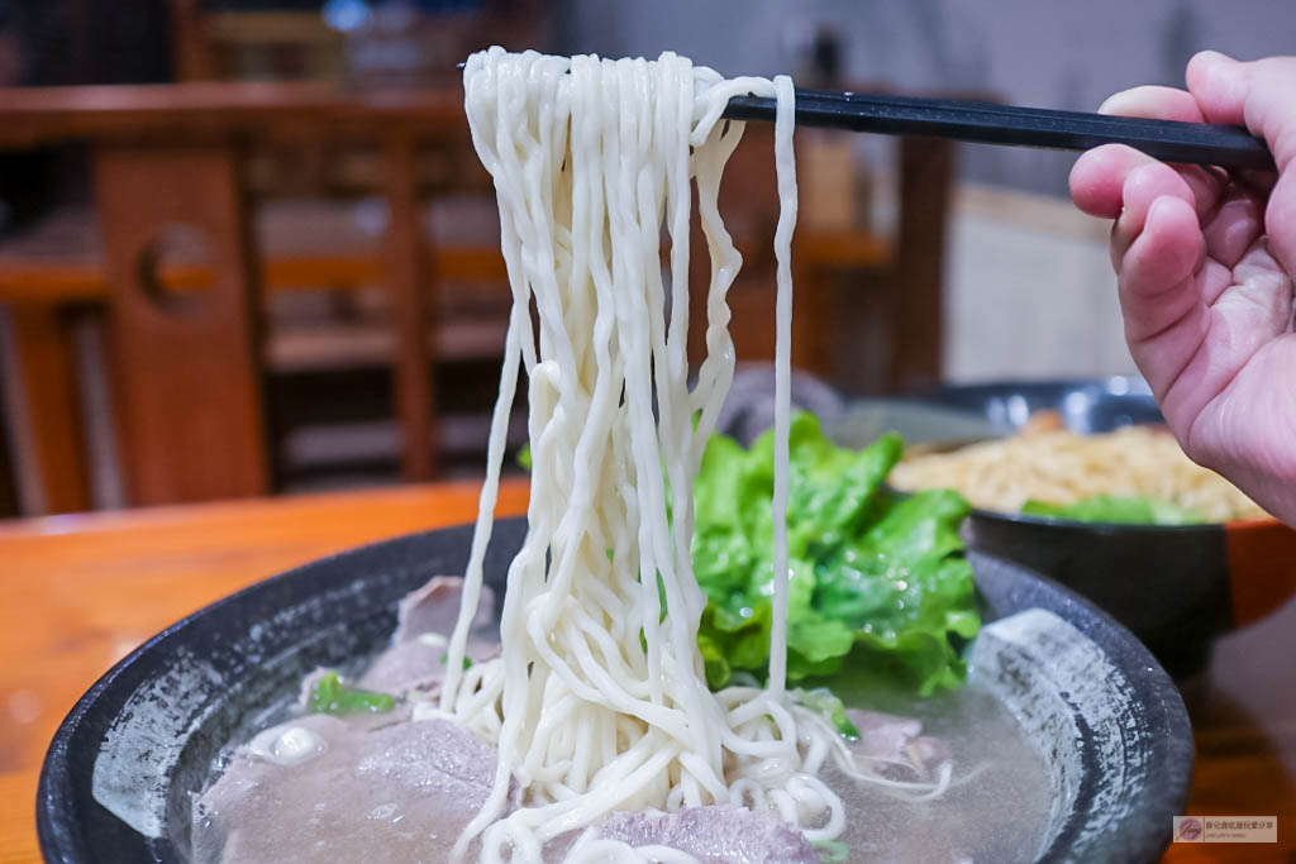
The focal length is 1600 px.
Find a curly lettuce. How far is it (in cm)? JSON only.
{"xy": [835, 564], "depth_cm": 41.0}
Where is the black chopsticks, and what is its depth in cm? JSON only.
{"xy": [1016, 124], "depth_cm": 33.0}
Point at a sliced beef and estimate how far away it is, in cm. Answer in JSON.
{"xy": [428, 639], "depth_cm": 38.8}
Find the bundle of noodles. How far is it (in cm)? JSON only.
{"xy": [1077, 473], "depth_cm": 45.2}
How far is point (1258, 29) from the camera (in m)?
0.60
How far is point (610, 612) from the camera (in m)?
0.36
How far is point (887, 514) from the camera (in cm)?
41.4
